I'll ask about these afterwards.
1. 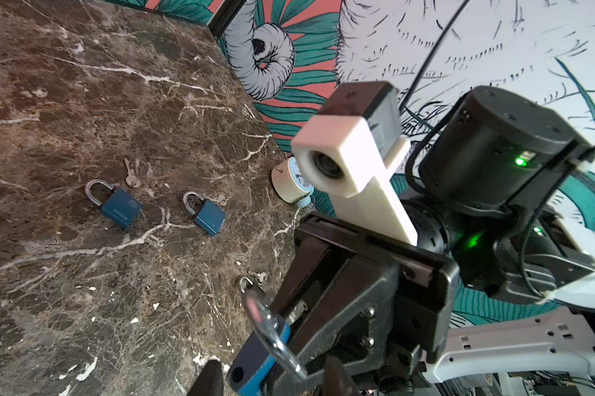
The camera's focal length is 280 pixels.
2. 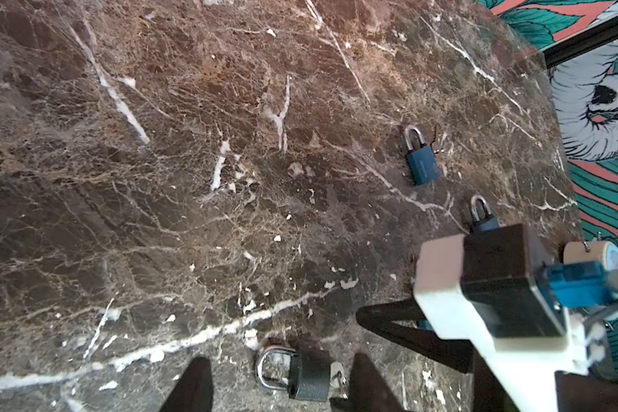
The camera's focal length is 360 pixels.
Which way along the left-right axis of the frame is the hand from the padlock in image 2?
left
